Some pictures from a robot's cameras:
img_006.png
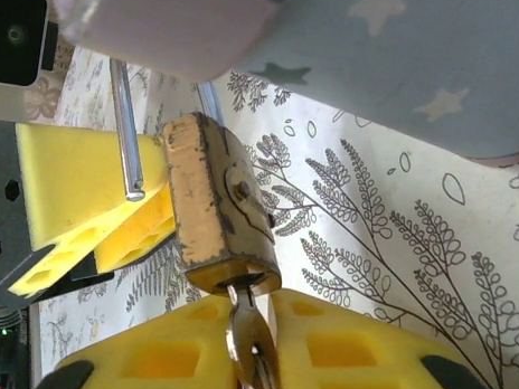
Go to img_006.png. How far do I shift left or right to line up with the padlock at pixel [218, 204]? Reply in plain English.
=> Around 6 mm left.
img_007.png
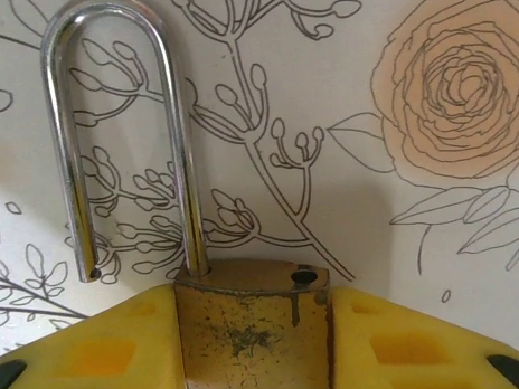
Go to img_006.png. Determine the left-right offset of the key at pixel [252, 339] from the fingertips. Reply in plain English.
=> I'd say 1 mm left.
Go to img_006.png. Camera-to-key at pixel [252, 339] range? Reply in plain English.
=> Its depth is about 69 mm.
